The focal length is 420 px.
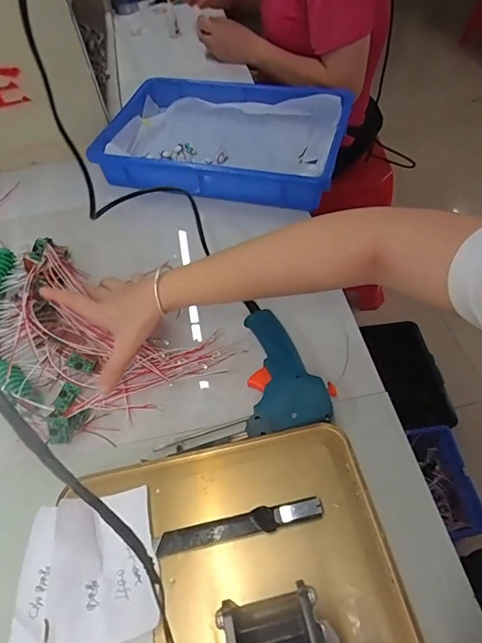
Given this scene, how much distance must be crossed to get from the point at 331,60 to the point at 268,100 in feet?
0.59

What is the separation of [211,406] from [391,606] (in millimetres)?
228

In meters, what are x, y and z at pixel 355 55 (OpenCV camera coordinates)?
(0.209, -0.483, 0.765)

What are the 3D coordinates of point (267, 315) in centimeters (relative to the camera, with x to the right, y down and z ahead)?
(3.1, -0.7, 48.3)

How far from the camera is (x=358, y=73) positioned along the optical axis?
78.3 cm

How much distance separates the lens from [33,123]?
2.208 feet

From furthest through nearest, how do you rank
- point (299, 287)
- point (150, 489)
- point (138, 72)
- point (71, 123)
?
point (138, 72) > point (71, 123) > point (299, 287) > point (150, 489)

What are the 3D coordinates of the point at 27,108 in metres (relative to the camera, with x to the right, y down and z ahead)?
(-0.332, -0.331, 0.654)

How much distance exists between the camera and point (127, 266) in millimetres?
614

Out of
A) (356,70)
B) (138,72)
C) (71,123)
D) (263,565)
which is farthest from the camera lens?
(138,72)

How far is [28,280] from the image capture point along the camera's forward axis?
19.73 inches

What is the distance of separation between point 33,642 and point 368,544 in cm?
23.1

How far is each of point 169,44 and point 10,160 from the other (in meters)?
0.50

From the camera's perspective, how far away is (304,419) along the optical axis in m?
0.40

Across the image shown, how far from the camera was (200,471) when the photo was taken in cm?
33.9

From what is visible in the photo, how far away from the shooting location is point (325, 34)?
779mm

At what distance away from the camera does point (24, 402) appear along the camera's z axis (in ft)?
1.38

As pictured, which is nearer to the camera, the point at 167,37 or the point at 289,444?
the point at 289,444

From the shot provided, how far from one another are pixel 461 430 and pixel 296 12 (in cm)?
99.2

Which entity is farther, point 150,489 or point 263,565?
point 150,489

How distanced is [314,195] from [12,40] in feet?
1.52

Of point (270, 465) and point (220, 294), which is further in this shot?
point (220, 294)

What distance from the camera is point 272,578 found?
0.964 feet
